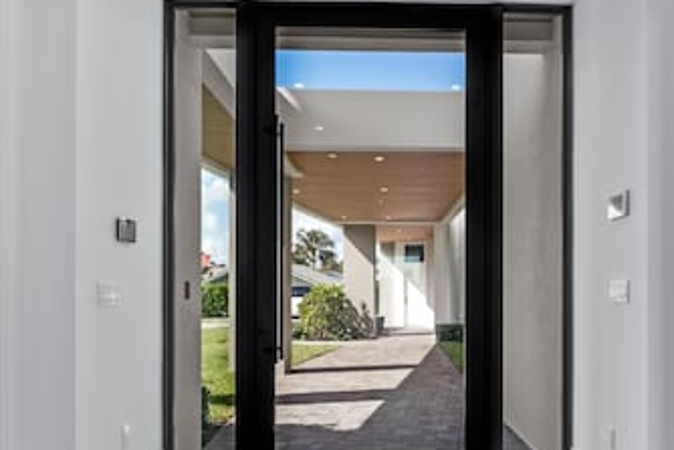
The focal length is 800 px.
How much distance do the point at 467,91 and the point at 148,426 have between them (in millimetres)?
2539

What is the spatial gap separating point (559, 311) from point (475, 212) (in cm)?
74

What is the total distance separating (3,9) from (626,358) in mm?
2905

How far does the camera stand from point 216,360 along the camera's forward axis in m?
4.60

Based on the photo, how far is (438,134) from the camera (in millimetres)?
4661

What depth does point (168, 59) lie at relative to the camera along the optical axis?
4618mm

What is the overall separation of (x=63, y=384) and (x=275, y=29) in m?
2.40

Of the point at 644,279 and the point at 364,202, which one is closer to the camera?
the point at 644,279

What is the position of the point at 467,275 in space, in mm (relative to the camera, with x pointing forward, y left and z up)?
(4522, -745, -290)

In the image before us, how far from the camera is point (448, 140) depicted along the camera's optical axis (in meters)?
4.65

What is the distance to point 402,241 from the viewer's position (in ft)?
14.9

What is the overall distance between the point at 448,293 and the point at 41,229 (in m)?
2.21

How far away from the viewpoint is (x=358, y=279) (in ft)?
14.9

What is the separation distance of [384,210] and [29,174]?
197cm

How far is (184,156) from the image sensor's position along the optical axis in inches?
183

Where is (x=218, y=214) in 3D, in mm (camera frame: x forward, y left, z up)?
(4651, 664, 51)

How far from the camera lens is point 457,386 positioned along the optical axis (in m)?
4.48

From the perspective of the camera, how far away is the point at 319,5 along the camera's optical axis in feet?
15.3

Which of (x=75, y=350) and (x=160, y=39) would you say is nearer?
(x=75, y=350)

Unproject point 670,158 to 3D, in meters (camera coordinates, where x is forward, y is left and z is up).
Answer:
(3.22, -1.37, 0.27)

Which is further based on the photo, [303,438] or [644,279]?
[303,438]
